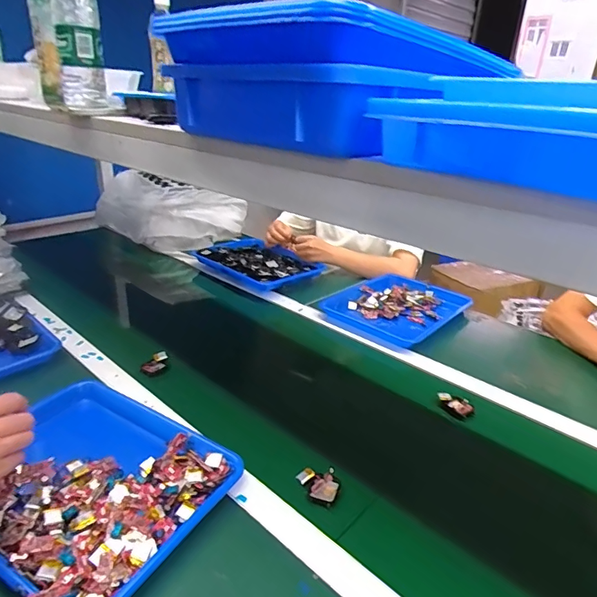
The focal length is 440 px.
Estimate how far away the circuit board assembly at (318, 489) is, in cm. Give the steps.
Edge pixels: (297, 481), (339, 481)
Physical size ≈ 5.5 cm
Apparent size = 339 - 297 = 42 px
Depth = focal length * physical size / apparent size = 440 * 5.5 / 42 = 57.6 cm
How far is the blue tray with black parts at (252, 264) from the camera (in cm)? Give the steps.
Edge pixels: (193, 253), (325, 270)
Physical size ≈ 37.4 cm
Apparent size = sqrt((325 - 193)^2 + (270 - 253)^2) = 133 px
Depth = focal length * physical size / apparent size = 440 * 37.4 / 133 = 123.7 cm
